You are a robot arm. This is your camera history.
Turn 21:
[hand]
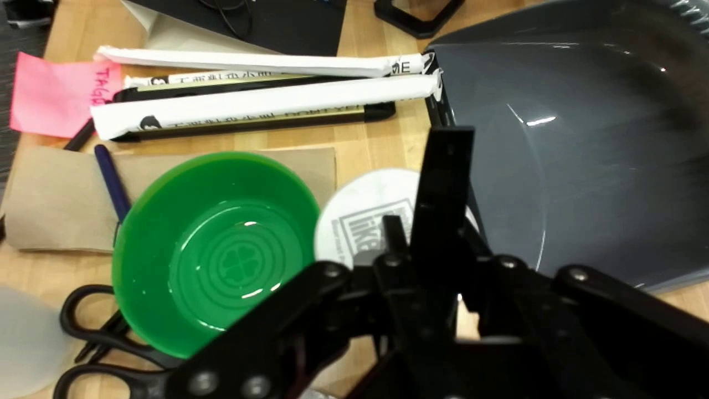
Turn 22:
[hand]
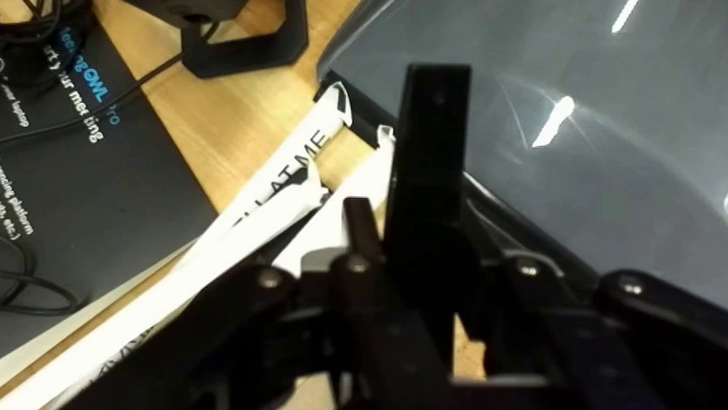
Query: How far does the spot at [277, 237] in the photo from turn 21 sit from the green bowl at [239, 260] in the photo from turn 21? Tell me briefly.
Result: About 2.9cm, straight-line.
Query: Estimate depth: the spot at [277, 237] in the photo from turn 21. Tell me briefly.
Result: Estimated at 27.7cm.
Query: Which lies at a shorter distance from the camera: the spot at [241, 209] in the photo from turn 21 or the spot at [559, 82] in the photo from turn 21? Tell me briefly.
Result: Looks like the spot at [241, 209] in the photo from turn 21.
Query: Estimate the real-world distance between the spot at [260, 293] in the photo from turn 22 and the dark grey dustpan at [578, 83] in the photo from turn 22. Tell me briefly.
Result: approx 18.3cm
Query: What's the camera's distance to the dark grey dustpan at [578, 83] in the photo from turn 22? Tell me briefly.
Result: About 24.7cm from the camera.
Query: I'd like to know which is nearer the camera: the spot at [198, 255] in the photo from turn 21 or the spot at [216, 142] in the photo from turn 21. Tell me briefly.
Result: It's the spot at [198, 255] in the photo from turn 21.
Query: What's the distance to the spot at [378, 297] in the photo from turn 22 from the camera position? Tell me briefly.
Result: Approximately 11.4cm.
